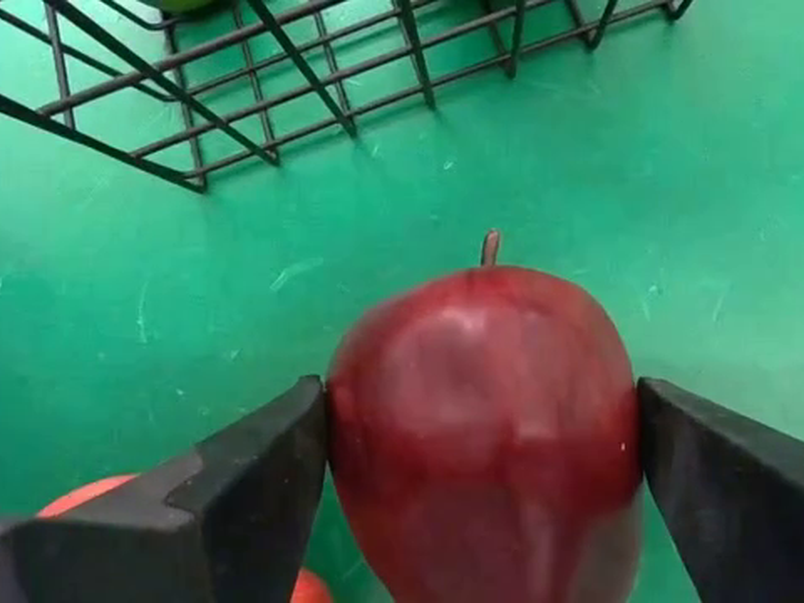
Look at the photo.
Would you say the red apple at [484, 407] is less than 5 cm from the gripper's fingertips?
yes
